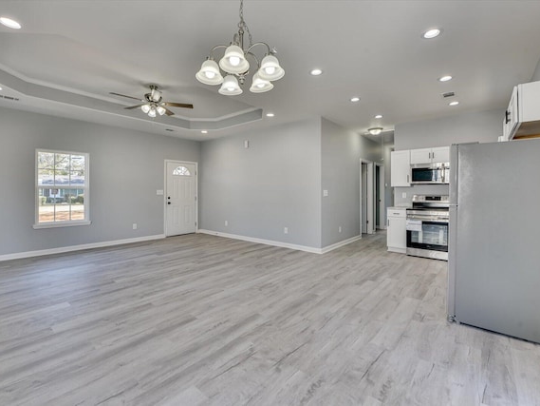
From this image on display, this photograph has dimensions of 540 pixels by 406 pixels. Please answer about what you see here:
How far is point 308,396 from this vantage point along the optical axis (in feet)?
5.36

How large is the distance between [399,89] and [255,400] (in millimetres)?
4124

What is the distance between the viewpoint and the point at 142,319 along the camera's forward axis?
2596mm

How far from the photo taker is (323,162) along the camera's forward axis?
17.5 feet

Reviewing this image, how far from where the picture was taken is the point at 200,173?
7.81 m

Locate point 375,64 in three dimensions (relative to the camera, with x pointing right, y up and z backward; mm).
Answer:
(1231, 1623, -3077)

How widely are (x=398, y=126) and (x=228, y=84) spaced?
4670 mm

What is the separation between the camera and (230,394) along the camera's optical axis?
1647 mm

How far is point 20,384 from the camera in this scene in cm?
173

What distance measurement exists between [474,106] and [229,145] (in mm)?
5249

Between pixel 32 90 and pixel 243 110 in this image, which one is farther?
pixel 243 110

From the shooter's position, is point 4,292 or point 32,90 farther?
point 32,90

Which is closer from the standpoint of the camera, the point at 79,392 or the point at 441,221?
the point at 79,392

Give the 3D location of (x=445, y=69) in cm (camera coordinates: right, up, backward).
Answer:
(215, 163, -322)

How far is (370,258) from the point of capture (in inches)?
194

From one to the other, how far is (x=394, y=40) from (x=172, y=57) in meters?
2.32

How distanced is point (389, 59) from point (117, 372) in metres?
3.87

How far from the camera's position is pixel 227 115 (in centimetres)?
606

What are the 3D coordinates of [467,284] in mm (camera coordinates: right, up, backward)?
(1876, -776, -2503)

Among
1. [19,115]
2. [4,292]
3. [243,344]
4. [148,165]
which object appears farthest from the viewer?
[148,165]

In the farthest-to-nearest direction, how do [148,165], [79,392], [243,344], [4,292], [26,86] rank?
[148,165] > [26,86] > [4,292] > [243,344] > [79,392]

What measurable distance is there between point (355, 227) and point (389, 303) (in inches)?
149

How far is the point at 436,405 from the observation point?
61.5 inches
